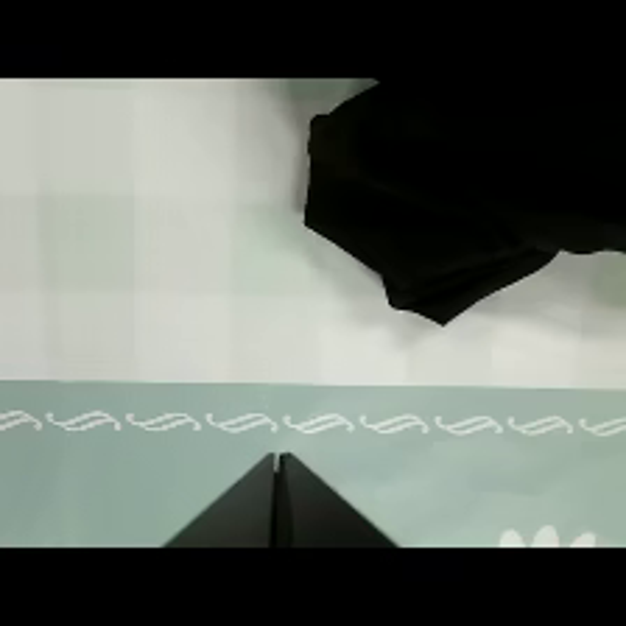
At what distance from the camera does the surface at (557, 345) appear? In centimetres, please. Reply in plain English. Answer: Depth: 31.9 cm.
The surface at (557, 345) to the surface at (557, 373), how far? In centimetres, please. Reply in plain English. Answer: My estimate is 1.5 cm.
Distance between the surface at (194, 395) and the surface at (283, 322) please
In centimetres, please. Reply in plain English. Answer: Around 5.7 cm, point to point.
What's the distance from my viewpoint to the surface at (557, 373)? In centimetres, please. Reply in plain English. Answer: It's 32.4 cm away.
